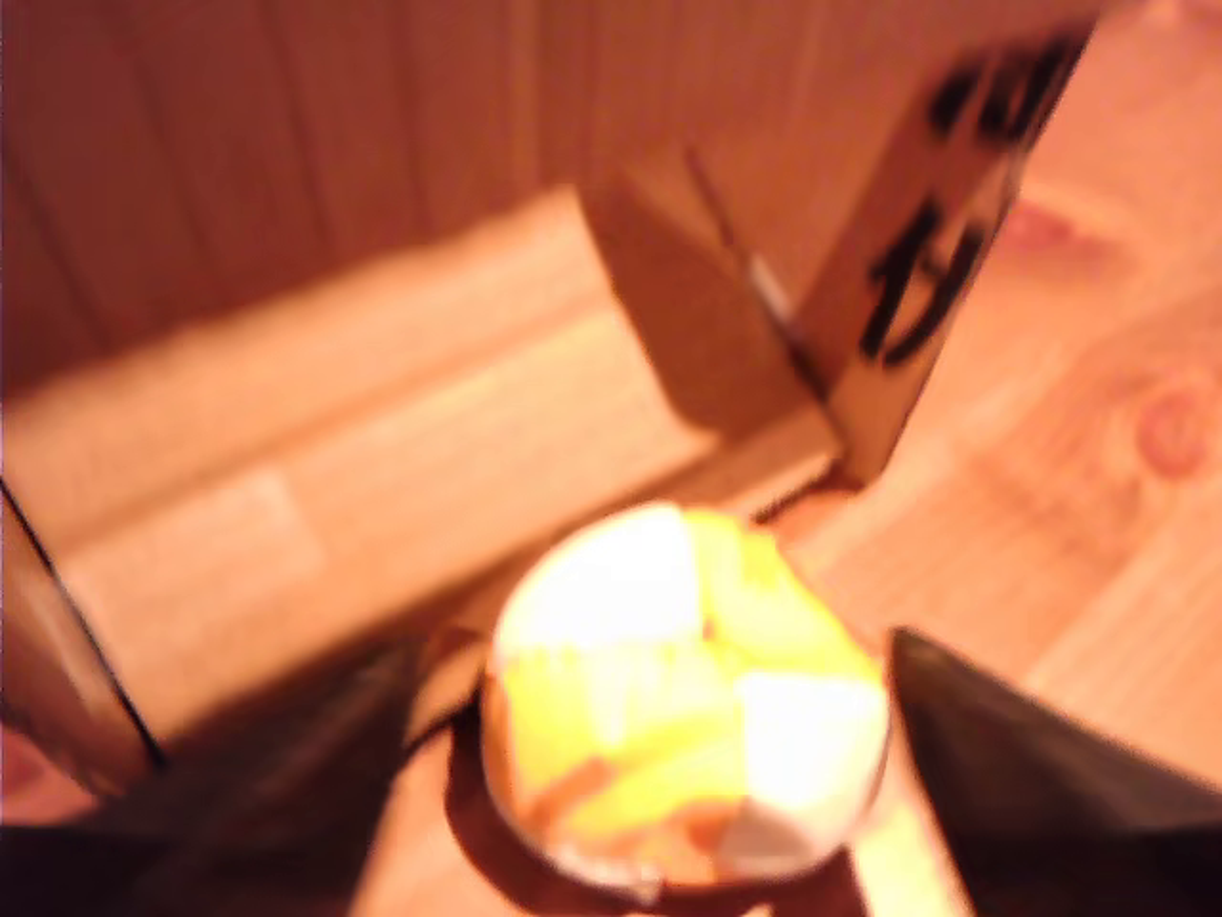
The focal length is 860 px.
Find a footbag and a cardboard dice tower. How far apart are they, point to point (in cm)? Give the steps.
Footbag: at (686, 698), depth ~ 10.6 cm
Cardboard dice tower: at (917, 213), depth ~ 14.5 cm
Offset across the image ~ 8.2 cm
Depth offset = 14.5 - 10.6 = 3.9 cm
Straight-line distance = sqrt(offset across the image**2 + depth offset**2) = sqrt(8.2**2 + 3.9**2) = 9.1 cm
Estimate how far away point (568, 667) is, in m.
0.111
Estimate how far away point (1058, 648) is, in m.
0.167
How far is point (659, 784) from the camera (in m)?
0.104
